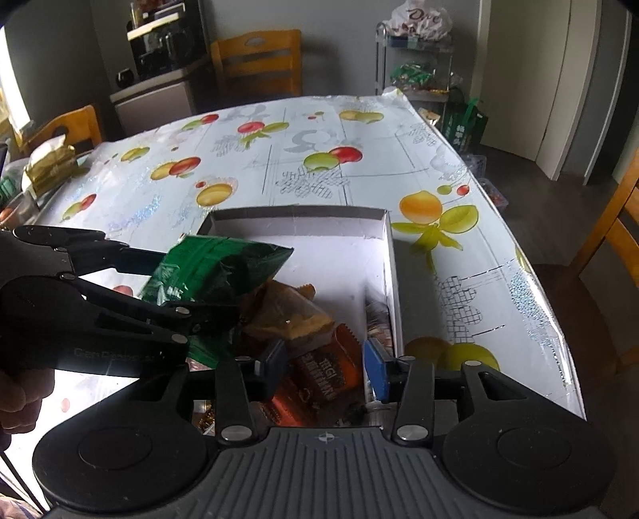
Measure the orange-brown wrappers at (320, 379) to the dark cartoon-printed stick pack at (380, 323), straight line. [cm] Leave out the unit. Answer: 7.1
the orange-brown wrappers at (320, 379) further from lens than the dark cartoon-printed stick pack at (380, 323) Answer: no
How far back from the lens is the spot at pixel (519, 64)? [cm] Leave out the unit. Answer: 130.9
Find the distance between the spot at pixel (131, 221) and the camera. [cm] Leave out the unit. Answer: 37.6
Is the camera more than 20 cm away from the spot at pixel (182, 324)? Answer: no
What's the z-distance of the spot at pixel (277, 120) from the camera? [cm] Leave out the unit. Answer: 54.6
